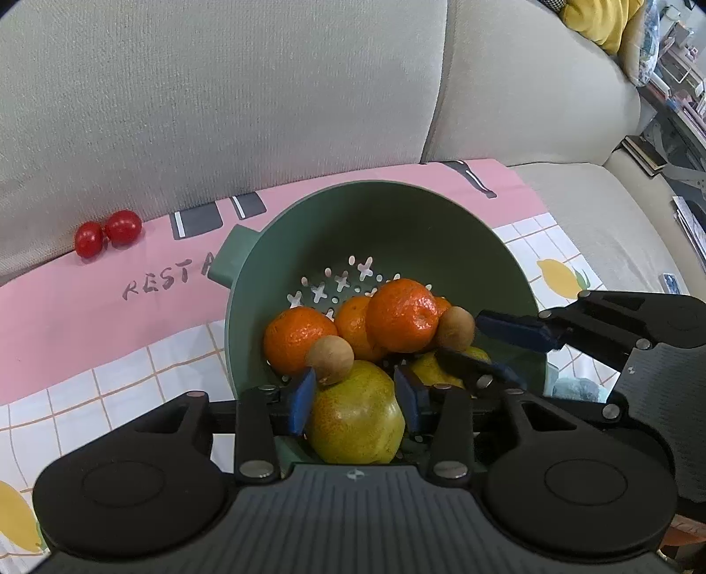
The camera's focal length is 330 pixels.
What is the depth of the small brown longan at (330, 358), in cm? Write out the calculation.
Real size ≈ 2.5 cm
Edge pixels: (319, 338), (343, 380)
Apparent size = √((343 − 319)² + (380 − 338)²) = 48 px
Depth = focal length × real size ÷ apparent size = 330 × 2.5 ÷ 48 = 17.2 cm
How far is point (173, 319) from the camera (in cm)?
19.9
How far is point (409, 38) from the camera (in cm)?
25.2
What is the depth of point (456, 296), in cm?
24.9
